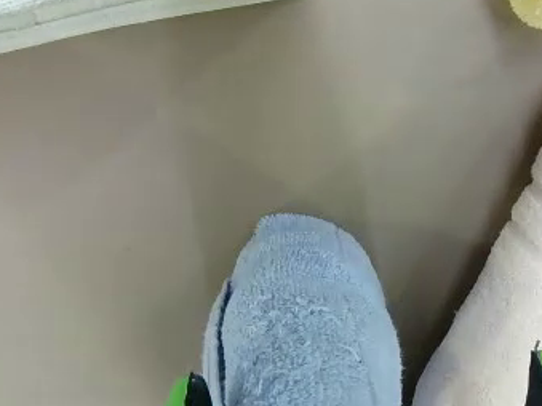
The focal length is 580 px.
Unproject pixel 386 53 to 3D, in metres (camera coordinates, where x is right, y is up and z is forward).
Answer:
(0.052, 0.068, 0.254)

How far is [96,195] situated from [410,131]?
15.5 centimetres

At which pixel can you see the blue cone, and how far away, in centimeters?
[302, 400], 12.7 centimeters

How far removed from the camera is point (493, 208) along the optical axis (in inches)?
10.74

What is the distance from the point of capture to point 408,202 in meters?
0.274

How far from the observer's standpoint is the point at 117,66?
0.260 metres

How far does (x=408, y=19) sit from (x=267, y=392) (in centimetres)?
18.4

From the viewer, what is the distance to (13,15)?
129 mm

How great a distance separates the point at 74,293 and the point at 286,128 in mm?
142

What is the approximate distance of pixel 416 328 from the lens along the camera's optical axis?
0.961 feet

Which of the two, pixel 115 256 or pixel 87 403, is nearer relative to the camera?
pixel 115 256

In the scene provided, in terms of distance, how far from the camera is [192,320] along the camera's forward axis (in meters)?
0.296

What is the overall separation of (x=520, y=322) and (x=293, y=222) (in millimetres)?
109

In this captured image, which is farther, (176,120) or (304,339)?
(176,120)

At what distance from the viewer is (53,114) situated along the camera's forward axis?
267 millimetres

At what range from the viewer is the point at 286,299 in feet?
0.570

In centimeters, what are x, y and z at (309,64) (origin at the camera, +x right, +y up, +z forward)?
(1.7, 6.3, 25.7)

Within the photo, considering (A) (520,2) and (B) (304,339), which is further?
(A) (520,2)
